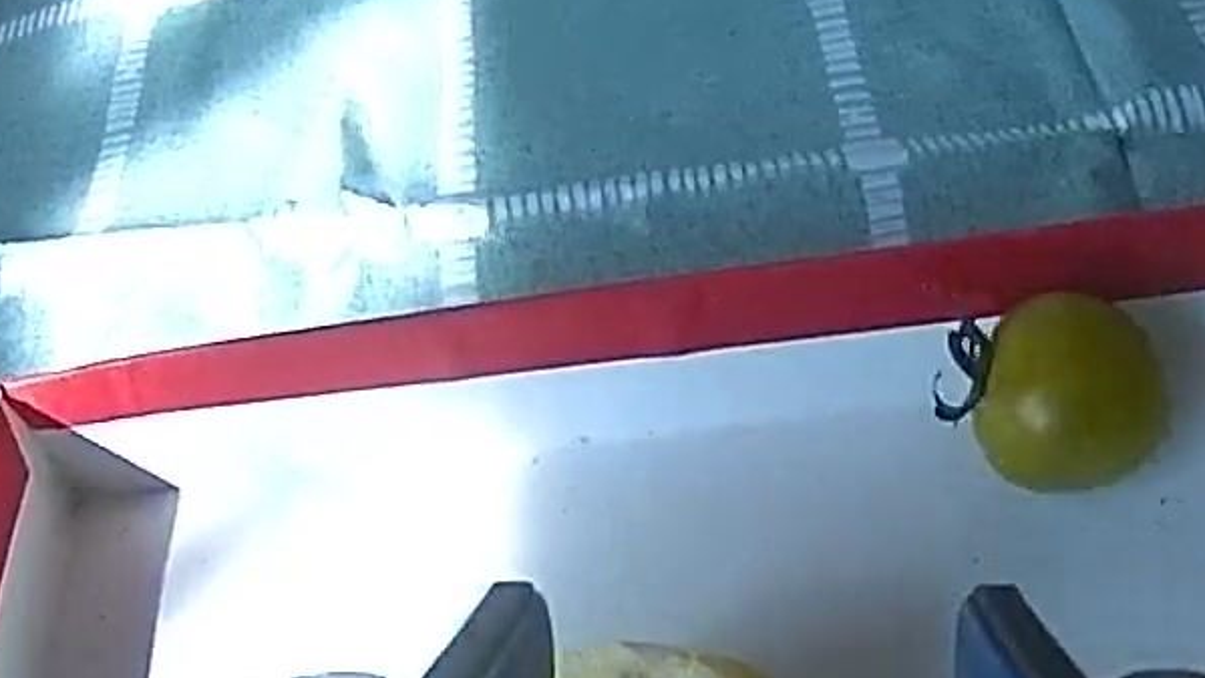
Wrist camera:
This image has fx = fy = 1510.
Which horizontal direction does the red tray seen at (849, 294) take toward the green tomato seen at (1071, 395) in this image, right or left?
right

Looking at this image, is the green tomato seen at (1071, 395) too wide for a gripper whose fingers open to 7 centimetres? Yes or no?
no

